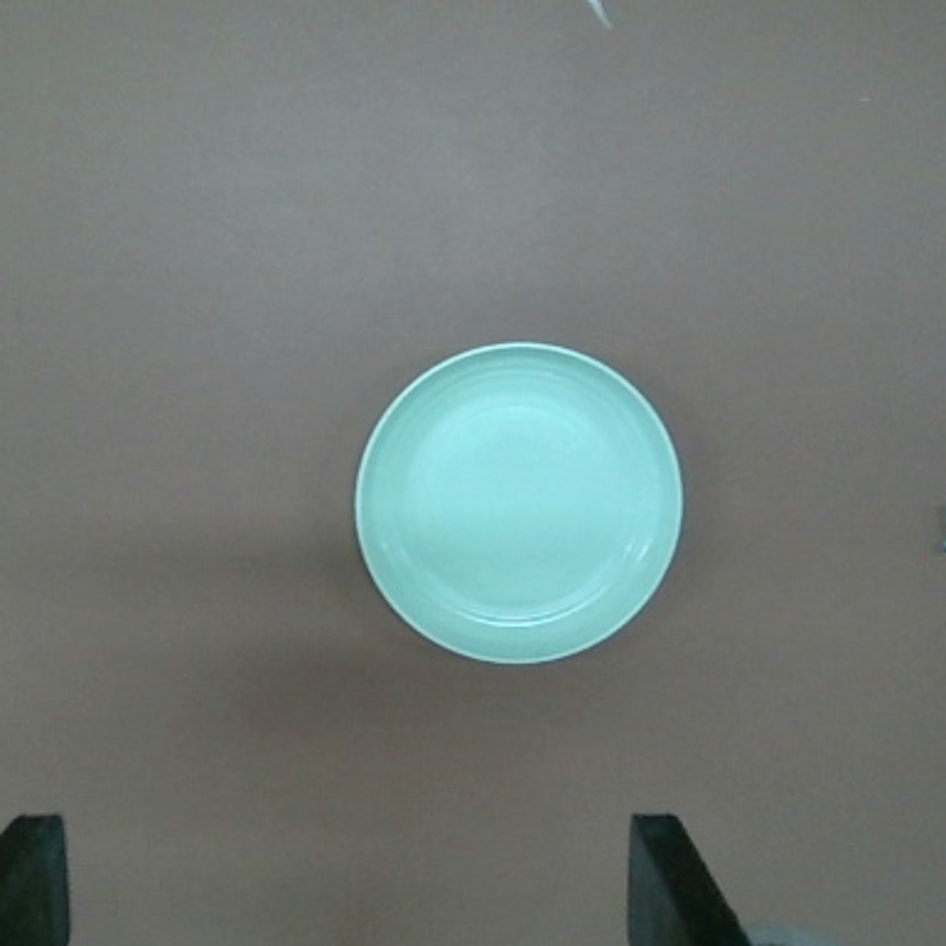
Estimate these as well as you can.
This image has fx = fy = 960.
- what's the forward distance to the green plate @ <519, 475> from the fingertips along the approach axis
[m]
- 0.435 meters.
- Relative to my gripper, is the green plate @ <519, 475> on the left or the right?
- Right.
